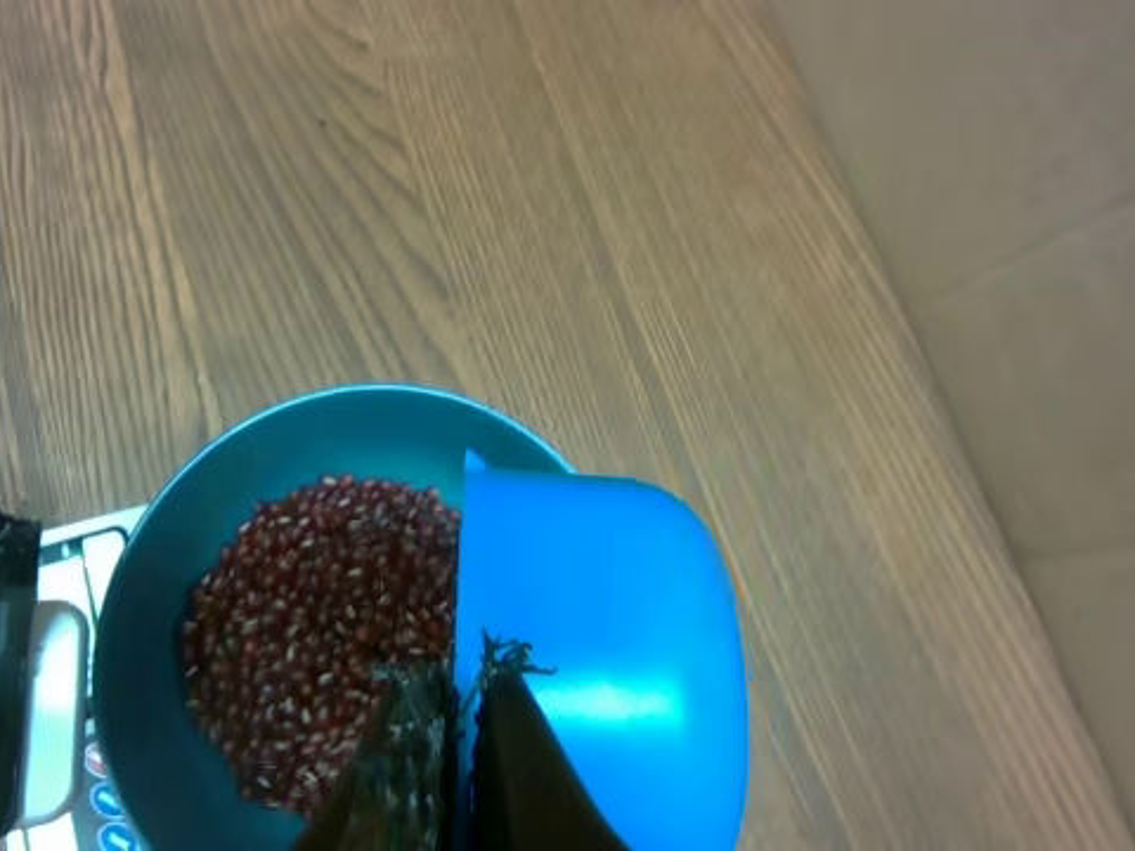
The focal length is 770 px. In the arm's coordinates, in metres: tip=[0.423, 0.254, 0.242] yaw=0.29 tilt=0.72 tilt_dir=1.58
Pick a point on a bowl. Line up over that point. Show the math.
Bowl: at (180, 556)
Where the gripper would land: (356, 652)
Error right in the image: about -0.060 m
Error up in the image: about 0.032 m
Image right, in the arm's axes = (cos(yaw), sin(yaw)) = (cos(0.29), sin(0.29)) = (0.958, 0.286)
Image up, in the arm's axes = (-sin(yaw), cos(yaw)) = (-0.286, 0.958)
Move = error right * image right + error up * image up = -0.060 * (0.958, 0.286) + 0.032 * (-0.286, 0.958) = (-0.067, 0.013) m
New position = tip + move = (0.423, 0.254) + (-0.067, 0.013) = (0.356, 0.267) m
Length of the move = sqrt((-0.067)^2 + 0.013^2) = 0.068 m
Lined up before the move (within 0.02 m)? 0.068 >= 0.02, so no
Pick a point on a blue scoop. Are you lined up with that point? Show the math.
Blue scoop: at (615, 639)
Where the gripper would land: (356, 652)
Error right in the image: about 0.019 m
Error up in the image: about 0.008 m
Image right, in the arm's axes = (cos(yaw), sin(yaw)) = (cos(0.29), sin(0.29)) = (0.958, 0.286)
Image up, in the arm's axes = (-sin(yaw), cos(yaw)) = (-0.286, 0.958)
Move = error right * image right + error up * image up = 0.019 * (0.958, 0.286) + 0.008 * (-0.286, 0.958) = (0.016, 0.013) m
New position = tip + move = (0.423, 0.254) + (0.016, 0.013) = (0.439, 0.267) m
Length of the move = sqrt(0.016^2 + 0.013^2) = 0.021 m
Lined up (within 0.02 m)? 0.021 >= 0.02, so no
